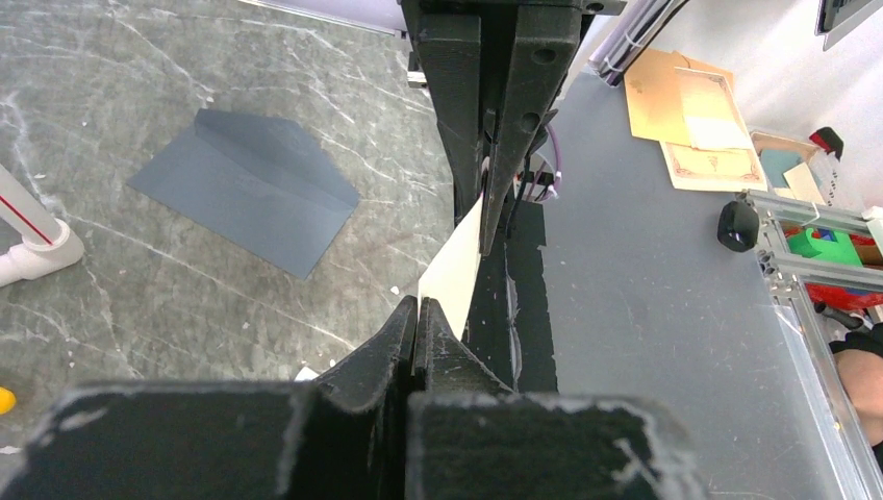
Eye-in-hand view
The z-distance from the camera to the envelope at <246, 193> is 51.6 centimeters.
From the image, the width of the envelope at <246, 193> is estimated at 21.8 centimeters.
